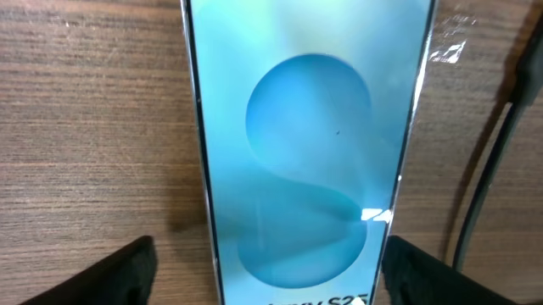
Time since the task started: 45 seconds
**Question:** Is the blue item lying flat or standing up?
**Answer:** Lying flat

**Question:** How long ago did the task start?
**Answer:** 45 seconds

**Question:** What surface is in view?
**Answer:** It is a brown surface with a wood grain.

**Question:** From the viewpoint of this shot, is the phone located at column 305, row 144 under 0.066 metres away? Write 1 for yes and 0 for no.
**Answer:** 0

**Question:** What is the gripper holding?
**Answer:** It doesn't appear to be gripping anything, though its fingers are on either side of a blue rectangular item.

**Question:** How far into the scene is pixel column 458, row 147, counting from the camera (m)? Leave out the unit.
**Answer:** 0.108

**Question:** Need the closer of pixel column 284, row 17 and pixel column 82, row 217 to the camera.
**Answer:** pixel column 284, row 17

